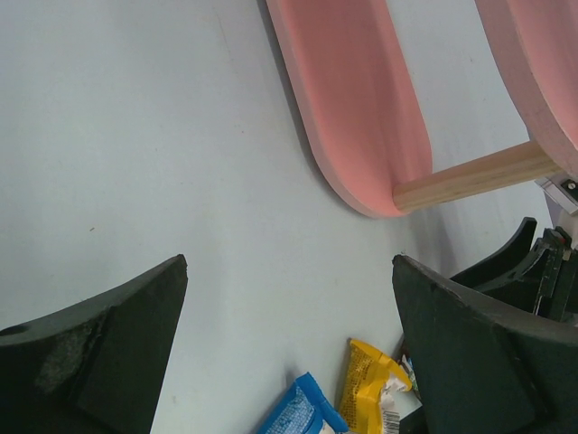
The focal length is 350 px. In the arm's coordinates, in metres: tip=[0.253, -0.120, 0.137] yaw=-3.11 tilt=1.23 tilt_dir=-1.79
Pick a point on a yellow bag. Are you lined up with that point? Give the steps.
Yellow bag: at (374, 374)
Spot straight below the gripper: (187, 284)
Offset right in the image ≈ 0.162 m
Offset up in the image ≈ -0.071 m
Image right, in the arm's axes = (cos(yaw), sin(yaw)) = (cos(-3.11), sin(-3.11)) = (-1.000, -0.032)
Image up, in the arm's axes = (-sin(yaw), cos(yaw)) = (0.032, -1.000)
Move = offset right × image right + offset up × image up = 0.162 × (-1.000, -0.032) + (-0.071) × (0.032, -1.000) = (-0.164, 0.066) m
New position = tip + move = (0.253, -0.120) + (-0.164, 0.066) = (0.089, -0.054) m
Distance to move = √((-0.164)² + 0.066²) = 0.177 m
Lined up (within 0.02 m)? 0.177 ≥ 0.02, so no
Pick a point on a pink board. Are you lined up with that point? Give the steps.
Pink board: at (340, 45)
Spot straight below the gripper: (187, 284)
Offset right in the image ≈ 0.130 m
Offset up in the image ≈ 0.246 m
Image right, in the arm's axes = (cos(yaw), sin(yaw)) = (cos(-3.11), sin(-3.11)) = (-1.000, -0.032)
Image up, in the arm's axes = (-sin(yaw), cos(yaw)) = (0.032, -1.000)
Move = offset right × image right + offset up × image up = 0.130 × (-1.000, -0.032) + 0.246 × (0.032, -1.000) = (-0.122, -0.250) m
New position = tip + move = (0.253, -0.120) + (-0.122, -0.250) = (0.131, -0.370) m
Distance to move = √((-0.122)² + (-0.250)²) = 0.278 m
Lined up (within 0.02 m)? 0.278 ≥ 0.02, so no
